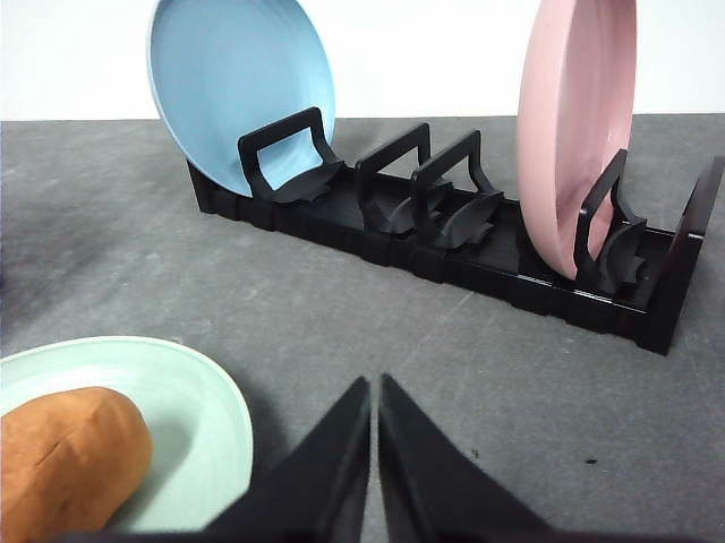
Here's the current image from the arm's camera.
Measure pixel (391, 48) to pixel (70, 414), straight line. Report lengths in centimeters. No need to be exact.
about 59 centimeters
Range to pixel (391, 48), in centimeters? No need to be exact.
about 67 centimeters
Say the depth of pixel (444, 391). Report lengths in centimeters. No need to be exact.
about 28 centimeters
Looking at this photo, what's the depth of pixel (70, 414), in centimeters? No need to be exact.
about 21 centimeters
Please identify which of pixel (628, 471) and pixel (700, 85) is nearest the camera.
pixel (628, 471)
